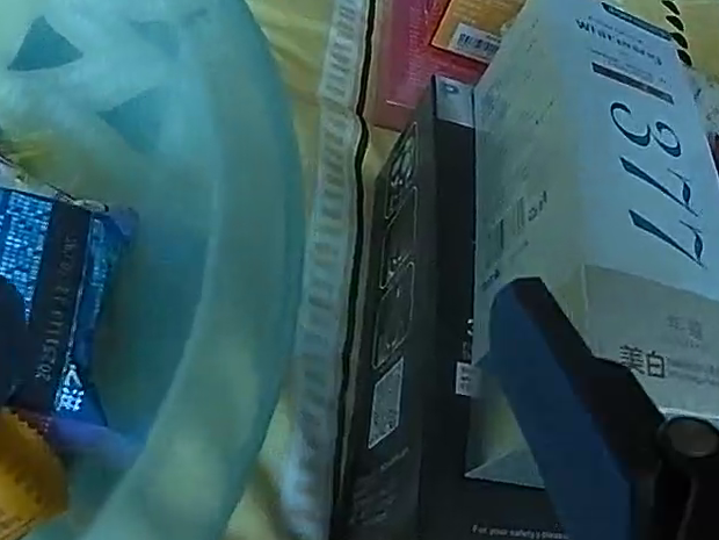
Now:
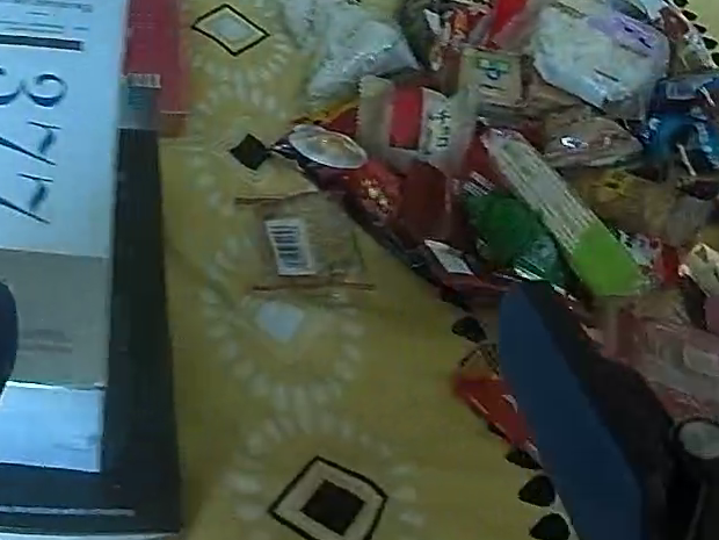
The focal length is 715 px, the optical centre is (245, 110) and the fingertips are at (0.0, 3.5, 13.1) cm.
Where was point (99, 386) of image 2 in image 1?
out of view
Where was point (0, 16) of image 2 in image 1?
[600, 49]
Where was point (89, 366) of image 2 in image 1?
out of view
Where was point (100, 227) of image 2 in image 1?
out of view
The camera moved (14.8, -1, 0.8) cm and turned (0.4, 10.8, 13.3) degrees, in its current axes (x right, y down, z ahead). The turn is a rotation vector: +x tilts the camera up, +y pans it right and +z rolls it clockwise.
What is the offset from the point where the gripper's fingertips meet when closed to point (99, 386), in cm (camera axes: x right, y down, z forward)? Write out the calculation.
Match in image 1: out of view, so can't triangulate
Depth by eye ≈ 14.3 cm
Right of the camera ≈ -3.1 cm
Down from the camera ≈ 5.9 cm
Offset = (right, down, depth) - fingertips = (-3.1, 5.9, 14.3) - (0.0, 3.5, 13.1) = (-3.1, 2.4, 1.2) cm
Between the fingers? no
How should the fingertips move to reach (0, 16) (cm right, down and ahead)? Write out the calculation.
Match in image 1: (600, 49)
Lens distortion: too large to triangulate
Depth by eye ≈ 22.5 cm
Right of the camera ≈ -8.1 cm
Down from the camera ≈ -3.1 cm
Offset = (right, down, depth) - fingertips = (-8.1, -3.1, 22.5) - (0.0, 3.5, 13.1) = (-8.1, -6.6, 9.4) cm
Between the fingers? no
